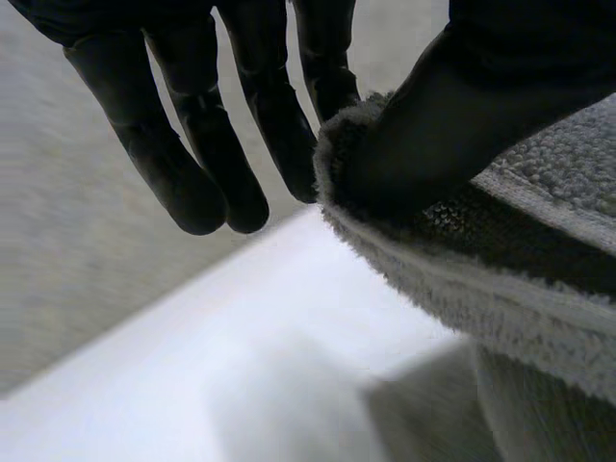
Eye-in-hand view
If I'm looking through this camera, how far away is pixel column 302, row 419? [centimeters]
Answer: 26.3
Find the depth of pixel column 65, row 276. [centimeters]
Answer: 54.0
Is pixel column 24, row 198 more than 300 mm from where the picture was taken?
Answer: yes
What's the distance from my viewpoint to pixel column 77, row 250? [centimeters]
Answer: 54.3
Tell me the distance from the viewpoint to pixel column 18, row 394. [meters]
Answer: 0.510
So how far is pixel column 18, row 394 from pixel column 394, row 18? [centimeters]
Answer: 88.9
